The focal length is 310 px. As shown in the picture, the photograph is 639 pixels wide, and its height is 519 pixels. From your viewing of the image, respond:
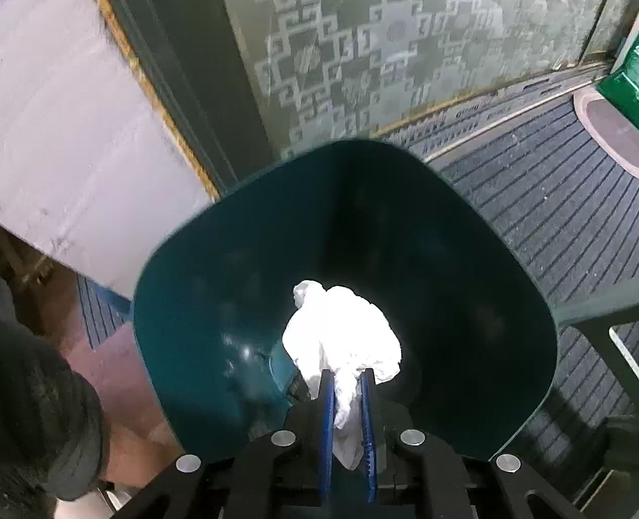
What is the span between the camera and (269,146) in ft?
1.039

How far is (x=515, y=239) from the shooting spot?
47.2 cm

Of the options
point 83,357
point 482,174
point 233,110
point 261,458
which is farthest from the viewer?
point 83,357

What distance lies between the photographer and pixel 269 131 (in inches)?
12.02

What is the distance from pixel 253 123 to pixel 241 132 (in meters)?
0.016

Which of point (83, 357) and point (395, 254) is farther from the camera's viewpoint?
point (83, 357)

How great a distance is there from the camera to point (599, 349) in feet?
0.865

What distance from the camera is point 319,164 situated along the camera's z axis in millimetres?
225

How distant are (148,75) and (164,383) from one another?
0.201 metres

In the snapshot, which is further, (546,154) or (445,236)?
(546,154)

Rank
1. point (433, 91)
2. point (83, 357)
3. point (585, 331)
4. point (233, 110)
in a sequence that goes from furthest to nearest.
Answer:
point (83, 357), point (433, 91), point (585, 331), point (233, 110)

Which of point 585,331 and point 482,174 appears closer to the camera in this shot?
point 585,331

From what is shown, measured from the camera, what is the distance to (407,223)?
0.821ft

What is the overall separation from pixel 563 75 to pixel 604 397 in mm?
784

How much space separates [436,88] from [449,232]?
11.99 inches

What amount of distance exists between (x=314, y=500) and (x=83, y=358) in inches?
35.82

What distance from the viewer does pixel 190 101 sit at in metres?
0.206

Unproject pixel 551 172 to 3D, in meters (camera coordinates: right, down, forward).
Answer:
(0.498, -0.210, 0.524)

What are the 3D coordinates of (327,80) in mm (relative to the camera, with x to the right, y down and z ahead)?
(4, -190, 290)

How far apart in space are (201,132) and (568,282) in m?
0.592

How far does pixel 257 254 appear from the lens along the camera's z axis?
27.1cm

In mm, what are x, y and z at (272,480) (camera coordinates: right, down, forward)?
(-13, 52, 60)

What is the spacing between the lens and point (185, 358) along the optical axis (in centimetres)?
21.6
